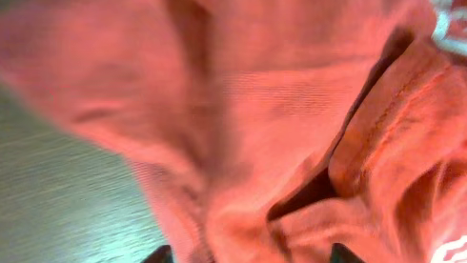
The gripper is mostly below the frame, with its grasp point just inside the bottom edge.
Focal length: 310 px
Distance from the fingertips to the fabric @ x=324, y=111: 2.8 in.
